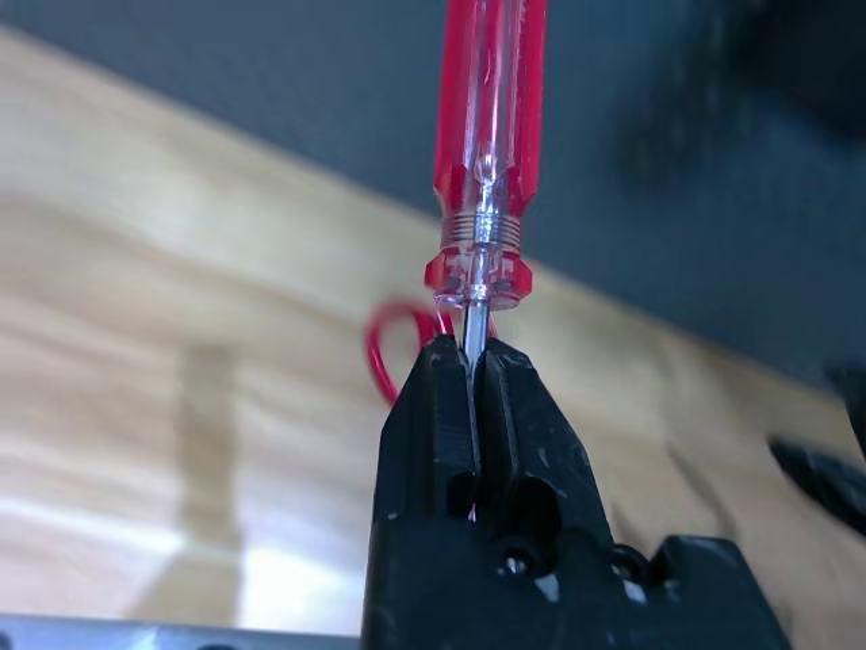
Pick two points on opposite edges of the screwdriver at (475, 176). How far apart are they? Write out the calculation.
Actual size ≈ 2.3 cm
Edges: (435, 174), (537, 180)
Size in pixels = √((537 - 435)² + (180 - 174)²) = 102 px
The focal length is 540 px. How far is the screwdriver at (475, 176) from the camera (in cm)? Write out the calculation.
Depth = focal length × actual size / size in pixels = 540 × 2.3 / 102 = 12.2 cm
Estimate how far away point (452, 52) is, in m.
0.121
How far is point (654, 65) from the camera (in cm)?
27.5
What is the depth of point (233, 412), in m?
0.255
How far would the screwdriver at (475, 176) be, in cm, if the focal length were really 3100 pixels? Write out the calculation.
Depth = focal length × actual size / size in pixels = 3100 × 2.3 / 102 = 69.9 cm
